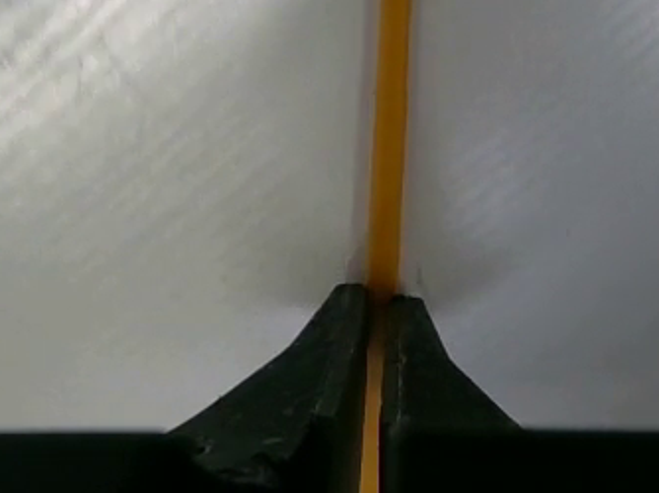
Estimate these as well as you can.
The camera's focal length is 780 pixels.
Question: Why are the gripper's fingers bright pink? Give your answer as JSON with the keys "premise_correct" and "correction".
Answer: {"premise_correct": false, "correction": "The gripper's fingers are not pink; they look black or very dark."}

Question: camera to point x=579, y=202 distance pls
(Unit: inches)
Answer: 5.5 inches

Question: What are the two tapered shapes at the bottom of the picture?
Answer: The gripper's fingers

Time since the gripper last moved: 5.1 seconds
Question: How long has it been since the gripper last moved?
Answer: It has been 5.1 seconds since the gripper last moved.

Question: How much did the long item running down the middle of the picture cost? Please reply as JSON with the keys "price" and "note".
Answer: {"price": null, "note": "The photo doesn't show what it cost, so I can't tell."}

Question: Camera-wise, the thin orange plastic utensil at pixel x=395, y=38 or point x=162, y=393, which is closer?
Answer: the thin orange plastic utensil at pixel x=395, y=38

